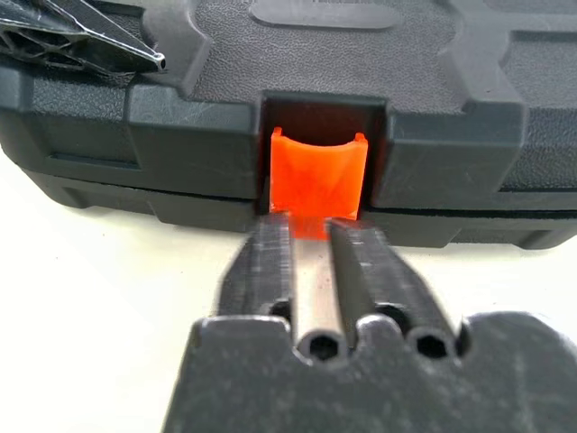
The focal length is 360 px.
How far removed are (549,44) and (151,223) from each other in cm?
16.2

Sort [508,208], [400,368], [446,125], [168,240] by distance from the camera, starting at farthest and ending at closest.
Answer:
[168,240] → [508,208] → [446,125] → [400,368]

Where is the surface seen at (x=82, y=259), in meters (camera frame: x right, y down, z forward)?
(-0.077, 0.018, 0.135)

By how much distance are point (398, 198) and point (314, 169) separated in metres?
0.031

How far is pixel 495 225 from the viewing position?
12.3cm

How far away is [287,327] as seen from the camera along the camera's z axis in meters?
0.060

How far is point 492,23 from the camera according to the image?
0.420 ft

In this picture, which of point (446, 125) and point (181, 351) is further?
point (181, 351)

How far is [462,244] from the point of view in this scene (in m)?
0.143

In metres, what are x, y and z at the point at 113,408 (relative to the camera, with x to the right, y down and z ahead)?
(-0.051, 0.059, 0.105)

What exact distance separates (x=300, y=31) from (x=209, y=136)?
55 mm

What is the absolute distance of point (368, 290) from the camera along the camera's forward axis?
0.068m

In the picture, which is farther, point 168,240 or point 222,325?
point 168,240

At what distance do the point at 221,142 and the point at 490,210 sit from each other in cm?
9.0

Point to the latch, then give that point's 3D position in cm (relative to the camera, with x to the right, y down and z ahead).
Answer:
[317,171], at (0.9, -1.1, 9.9)

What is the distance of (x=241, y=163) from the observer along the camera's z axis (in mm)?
104

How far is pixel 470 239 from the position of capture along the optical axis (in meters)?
0.140

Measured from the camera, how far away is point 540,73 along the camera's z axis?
4.42 inches
